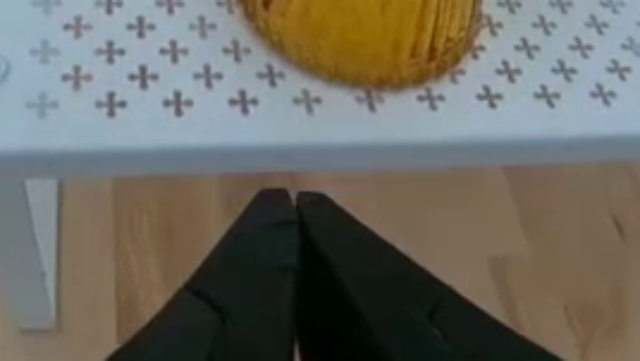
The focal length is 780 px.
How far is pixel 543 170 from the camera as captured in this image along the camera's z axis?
0.371 m

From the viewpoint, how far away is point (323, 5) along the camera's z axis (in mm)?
186

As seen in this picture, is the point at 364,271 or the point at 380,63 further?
the point at 380,63

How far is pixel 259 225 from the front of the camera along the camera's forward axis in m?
0.092

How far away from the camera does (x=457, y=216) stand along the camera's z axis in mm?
349

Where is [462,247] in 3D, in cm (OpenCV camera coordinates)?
(5.8, 2.7, 34.2)

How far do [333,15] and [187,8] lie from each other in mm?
40

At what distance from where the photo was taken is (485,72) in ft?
0.688

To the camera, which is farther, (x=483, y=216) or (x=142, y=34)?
(x=483, y=216)

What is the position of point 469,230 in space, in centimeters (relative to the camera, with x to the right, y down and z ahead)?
(6.2, 2.0, 34.7)

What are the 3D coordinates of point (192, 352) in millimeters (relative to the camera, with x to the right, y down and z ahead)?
(-10, 14, 64)

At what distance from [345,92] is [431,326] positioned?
0.132m

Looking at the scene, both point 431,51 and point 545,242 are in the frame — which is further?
point 545,242

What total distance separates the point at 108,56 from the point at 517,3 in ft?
0.382

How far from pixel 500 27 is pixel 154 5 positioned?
0.095m

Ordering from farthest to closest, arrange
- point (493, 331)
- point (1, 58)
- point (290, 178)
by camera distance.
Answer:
point (290, 178), point (1, 58), point (493, 331)

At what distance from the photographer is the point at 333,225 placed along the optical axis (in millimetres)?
93

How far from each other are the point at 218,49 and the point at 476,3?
0.221 feet

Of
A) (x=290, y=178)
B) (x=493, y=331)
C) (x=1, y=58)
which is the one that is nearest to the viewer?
(x=493, y=331)

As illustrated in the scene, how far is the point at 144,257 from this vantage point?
1.009 ft

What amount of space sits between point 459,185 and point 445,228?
23 millimetres

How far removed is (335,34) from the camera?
0.190 m

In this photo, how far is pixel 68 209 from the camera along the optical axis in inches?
12.21
